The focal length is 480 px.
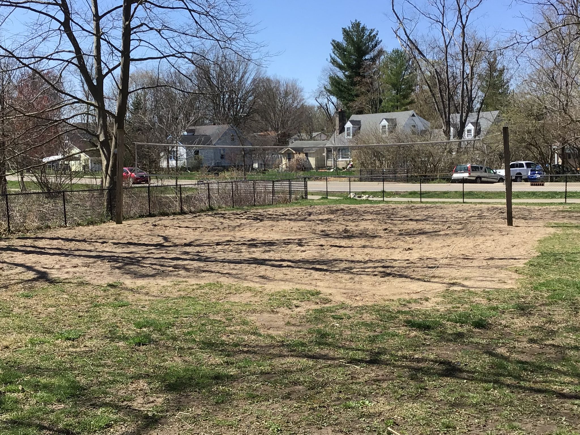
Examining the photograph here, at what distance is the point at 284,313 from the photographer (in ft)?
21.2

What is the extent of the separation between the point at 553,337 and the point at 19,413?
17.0 feet

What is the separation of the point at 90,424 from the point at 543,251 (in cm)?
976

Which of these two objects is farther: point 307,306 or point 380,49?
point 380,49

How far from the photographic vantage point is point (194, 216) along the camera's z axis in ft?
62.6

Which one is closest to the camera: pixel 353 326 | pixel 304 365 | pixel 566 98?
pixel 304 365

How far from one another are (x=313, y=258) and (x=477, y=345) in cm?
560

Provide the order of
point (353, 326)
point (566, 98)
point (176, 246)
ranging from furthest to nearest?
point (566, 98), point (176, 246), point (353, 326)

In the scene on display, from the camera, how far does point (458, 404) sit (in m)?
3.73

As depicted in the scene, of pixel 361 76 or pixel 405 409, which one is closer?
pixel 405 409

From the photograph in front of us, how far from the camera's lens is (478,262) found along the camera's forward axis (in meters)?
9.53

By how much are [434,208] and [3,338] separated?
17.8 meters

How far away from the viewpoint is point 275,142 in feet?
236

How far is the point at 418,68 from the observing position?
168 ft

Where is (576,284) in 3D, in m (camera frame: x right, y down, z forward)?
(4.39, 1.03, 7.36)

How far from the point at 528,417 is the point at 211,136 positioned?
2345 inches

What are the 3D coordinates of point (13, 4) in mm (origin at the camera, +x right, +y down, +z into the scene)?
(-8097, -6238, 14062)

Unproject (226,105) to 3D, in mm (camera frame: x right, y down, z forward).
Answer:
(-8843, -15549, 66438)

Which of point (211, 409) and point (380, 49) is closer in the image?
point (211, 409)

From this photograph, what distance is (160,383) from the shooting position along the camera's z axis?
421cm

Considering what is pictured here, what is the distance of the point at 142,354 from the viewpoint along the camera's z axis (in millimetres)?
4922

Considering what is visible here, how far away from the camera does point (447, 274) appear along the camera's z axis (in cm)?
869

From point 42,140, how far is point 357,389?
19.3 m
